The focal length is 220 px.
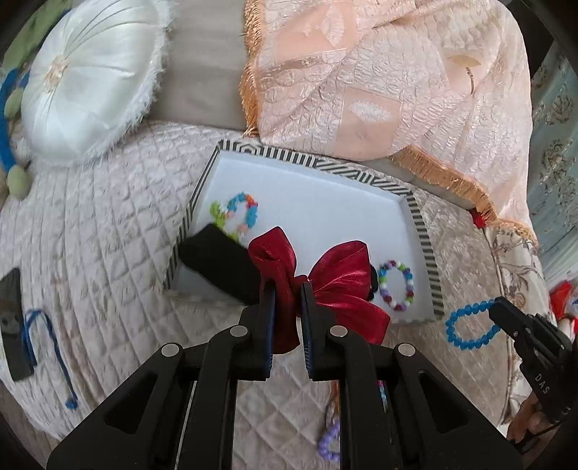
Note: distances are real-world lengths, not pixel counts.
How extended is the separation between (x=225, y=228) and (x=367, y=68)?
0.339 meters

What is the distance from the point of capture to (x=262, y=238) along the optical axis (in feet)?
0.413

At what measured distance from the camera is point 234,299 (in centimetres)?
21.5

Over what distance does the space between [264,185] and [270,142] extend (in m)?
0.112

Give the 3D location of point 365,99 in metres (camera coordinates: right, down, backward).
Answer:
(0.132, -0.229, -0.306)

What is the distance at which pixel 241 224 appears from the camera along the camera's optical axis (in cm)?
26.6

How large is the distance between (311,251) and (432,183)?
374 mm

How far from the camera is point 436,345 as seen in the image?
0.240 metres

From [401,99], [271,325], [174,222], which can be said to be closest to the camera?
[271,325]

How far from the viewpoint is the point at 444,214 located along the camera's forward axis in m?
0.408

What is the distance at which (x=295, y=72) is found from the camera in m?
0.277

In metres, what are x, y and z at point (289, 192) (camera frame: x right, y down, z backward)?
(0.004, -0.064, -0.315)

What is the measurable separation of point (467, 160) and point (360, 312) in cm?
44.7

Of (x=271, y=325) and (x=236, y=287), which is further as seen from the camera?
(x=236, y=287)

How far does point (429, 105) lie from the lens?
0.903 ft

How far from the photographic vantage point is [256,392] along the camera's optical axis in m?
0.175

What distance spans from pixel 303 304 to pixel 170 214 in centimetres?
22.9

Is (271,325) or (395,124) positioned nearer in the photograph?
(271,325)

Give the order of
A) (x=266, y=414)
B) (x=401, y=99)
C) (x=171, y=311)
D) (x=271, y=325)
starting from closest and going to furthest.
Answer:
(x=271, y=325) → (x=266, y=414) → (x=171, y=311) → (x=401, y=99)

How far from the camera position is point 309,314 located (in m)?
0.093

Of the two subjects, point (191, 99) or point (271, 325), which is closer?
point (271, 325)

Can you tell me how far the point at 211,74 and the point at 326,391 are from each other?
20.24 inches

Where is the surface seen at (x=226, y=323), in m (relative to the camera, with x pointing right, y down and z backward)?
(-0.060, 0.087, -0.207)
